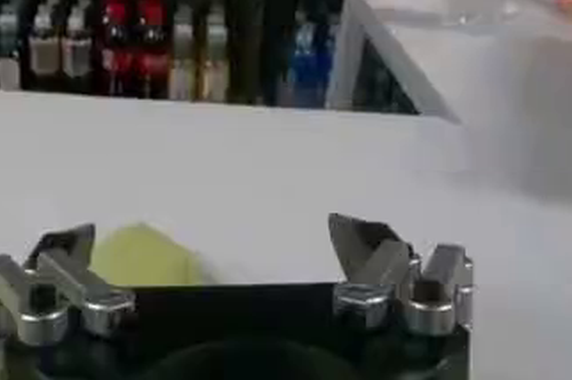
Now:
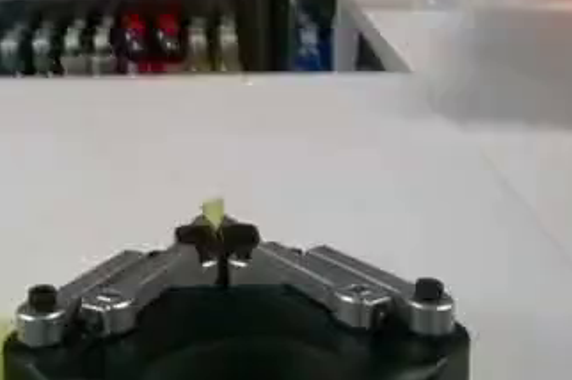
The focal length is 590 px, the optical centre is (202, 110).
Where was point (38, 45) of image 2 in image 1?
[4, 22]
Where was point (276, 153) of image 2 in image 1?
[307, 235]
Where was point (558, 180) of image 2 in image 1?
out of view
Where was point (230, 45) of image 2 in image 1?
[218, 39]
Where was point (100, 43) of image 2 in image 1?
[74, 26]
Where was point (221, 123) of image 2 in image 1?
[231, 179]
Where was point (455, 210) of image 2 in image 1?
[560, 352]
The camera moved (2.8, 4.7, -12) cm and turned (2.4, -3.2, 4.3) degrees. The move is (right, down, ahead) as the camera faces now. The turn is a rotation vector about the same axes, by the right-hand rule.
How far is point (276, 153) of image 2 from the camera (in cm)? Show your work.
Match in image 1: (307, 235)
Lens distortion: small
Corrected for the turn = (307, 235) rotated by (-2.4, 3.2, -4.3) degrees = (353, 253)
Parallax in y = 253 - 153 = 100 px
Pixels from centre = 253 - 110 = 143 px
Depth = (focal length × move down - pixels from centre × move ahead) / parallax = (590 × 4.7 - 143 × (-12)) / 100 = (2773 - (-1716)) / 100 = 4489 / 100 = 44.9 cm
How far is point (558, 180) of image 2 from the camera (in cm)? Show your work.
Match in image 1: out of view, so can't triangulate
Depth by eye ≈ 41.1 cm
